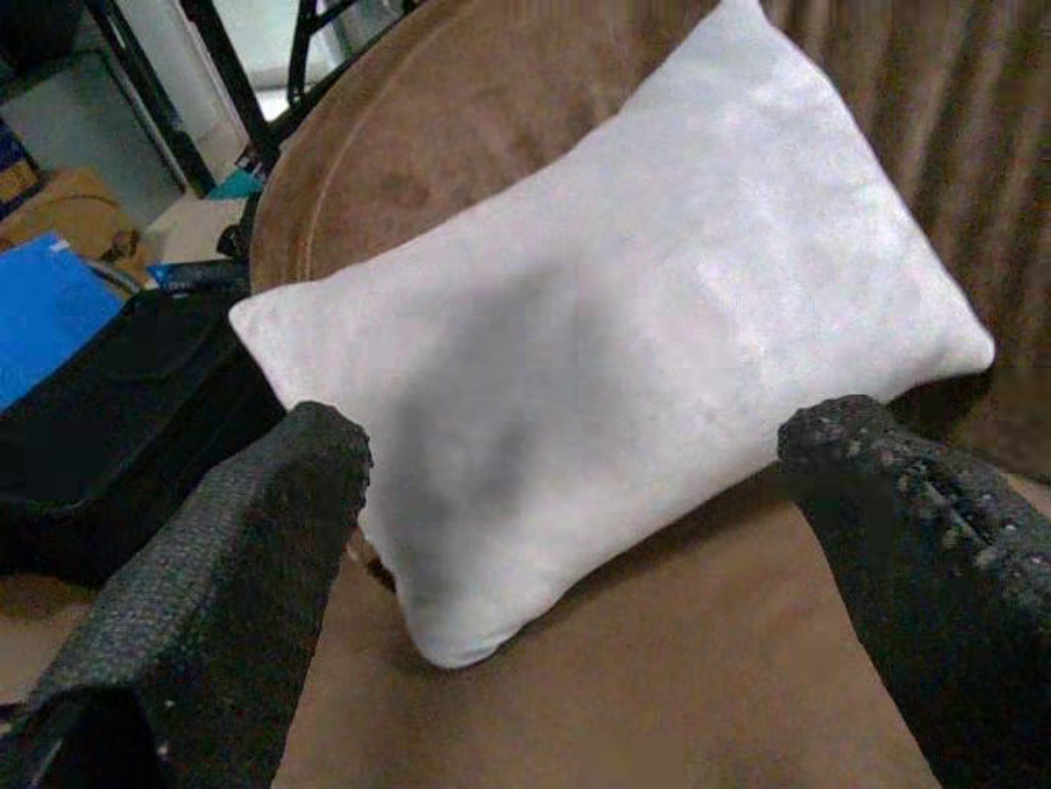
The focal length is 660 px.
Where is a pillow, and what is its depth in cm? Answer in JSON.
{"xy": [582, 357], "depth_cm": 35.2}
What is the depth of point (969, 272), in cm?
42.0
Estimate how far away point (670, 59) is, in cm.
42.7
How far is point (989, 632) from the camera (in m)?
0.063
